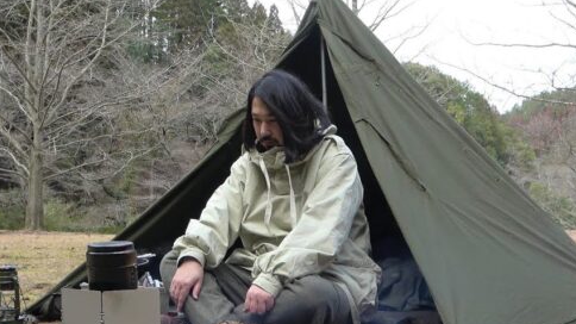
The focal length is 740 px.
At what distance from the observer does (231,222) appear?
3.12m

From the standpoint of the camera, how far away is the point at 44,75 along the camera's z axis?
1322cm

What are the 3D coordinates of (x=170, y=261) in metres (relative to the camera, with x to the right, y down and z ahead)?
(-0.48, 0.41, 3.01)

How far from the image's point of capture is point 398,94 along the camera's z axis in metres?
3.34

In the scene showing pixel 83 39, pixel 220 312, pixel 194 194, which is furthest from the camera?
pixel 83 39

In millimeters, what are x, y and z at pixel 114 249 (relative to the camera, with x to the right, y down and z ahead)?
(-537, 272, 2281)

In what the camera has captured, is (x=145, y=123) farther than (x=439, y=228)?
Yes

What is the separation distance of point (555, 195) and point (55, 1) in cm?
1638

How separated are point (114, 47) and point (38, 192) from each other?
338cm

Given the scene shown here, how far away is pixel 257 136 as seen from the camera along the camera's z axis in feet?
10.1

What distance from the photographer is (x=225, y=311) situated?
2.77 m

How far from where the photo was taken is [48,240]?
33.4 feet

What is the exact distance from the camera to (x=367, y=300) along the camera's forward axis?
290 cm

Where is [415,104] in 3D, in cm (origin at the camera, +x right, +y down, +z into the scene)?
(58, -26, 335)

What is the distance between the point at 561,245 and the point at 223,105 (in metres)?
13.5

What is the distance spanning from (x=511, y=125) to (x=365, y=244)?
2133 cm

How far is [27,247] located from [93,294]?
7.00 metres

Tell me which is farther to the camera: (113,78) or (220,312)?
(113,78)

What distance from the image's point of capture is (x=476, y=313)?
2.70 meters

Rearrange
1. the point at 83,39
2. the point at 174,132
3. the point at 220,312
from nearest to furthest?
the point at 220,312 < the point at 83,39 < the point at 174,132

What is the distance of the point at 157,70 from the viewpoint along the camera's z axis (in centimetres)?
1602

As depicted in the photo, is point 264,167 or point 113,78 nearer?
point 264,167

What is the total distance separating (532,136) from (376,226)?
19904 mm
